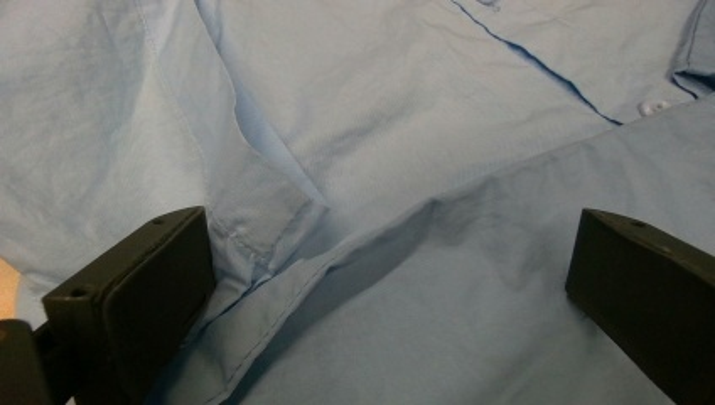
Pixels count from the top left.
what depth is the spot at pixel [91, 340] at
A rough figure will do. Tell me briefly. Answer: 2 inches or so.
What's the depth of the spot at pixel [93, 353] in this frame? A rough figure will do. Tell me briefly. Answer: It's 2 inches away.
Checking: how far is the spot at pixel [53, 329] from my camera right now? A rough figure will do. Tell me briefly. Answer: The camera is 2 inches from the spot at pixel [53, 329].
Compute the depth of the spot at pixel [134, 252] in camera coordinates. A rough figure will do. Tell me briefly. Answer: Depth: 3 inches.
